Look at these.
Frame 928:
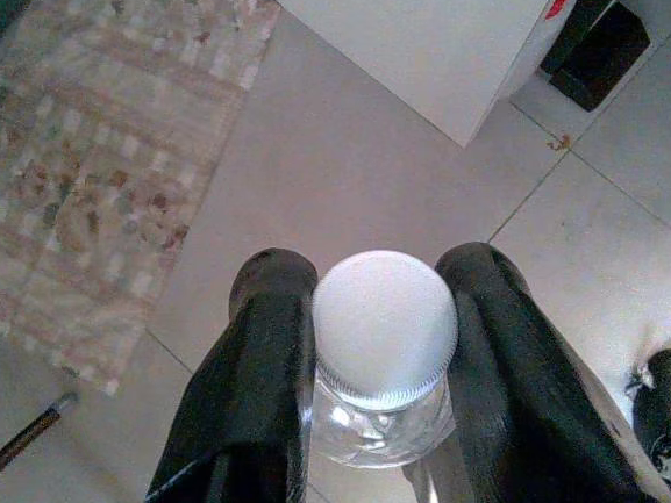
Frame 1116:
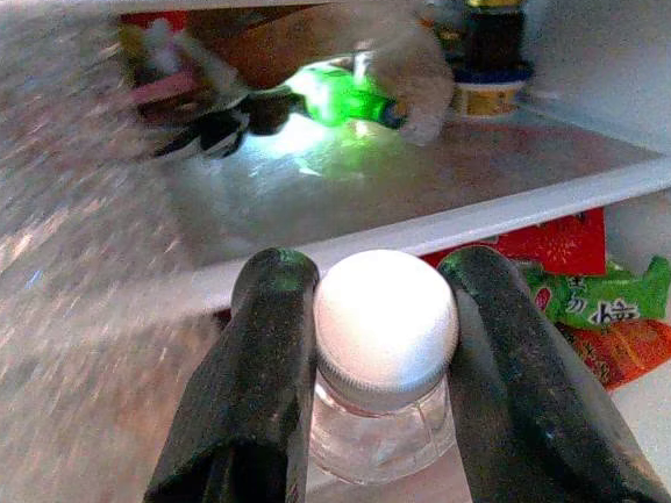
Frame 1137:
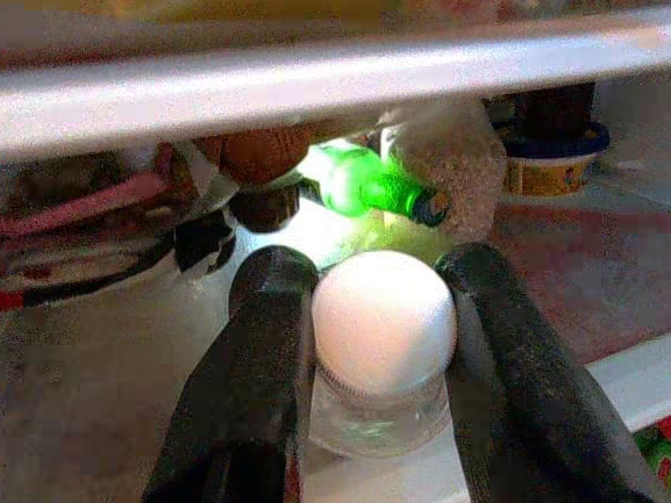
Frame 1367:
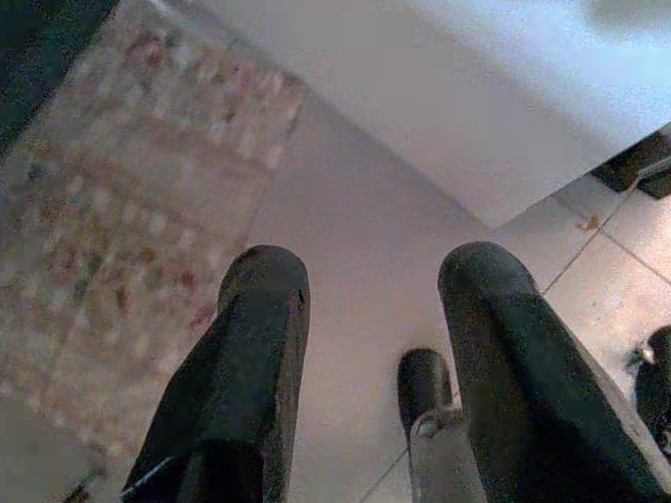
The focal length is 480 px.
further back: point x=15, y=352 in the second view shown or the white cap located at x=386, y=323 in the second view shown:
point x=15, y=352 in the second view shown
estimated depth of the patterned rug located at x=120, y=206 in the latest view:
27.8 in
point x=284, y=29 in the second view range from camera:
17.4 in
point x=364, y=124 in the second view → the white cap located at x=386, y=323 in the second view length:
18.9 in
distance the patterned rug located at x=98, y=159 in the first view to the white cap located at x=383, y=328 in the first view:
28.7 in
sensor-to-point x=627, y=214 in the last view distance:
23.2 in
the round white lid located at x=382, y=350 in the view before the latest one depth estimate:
3.1 in
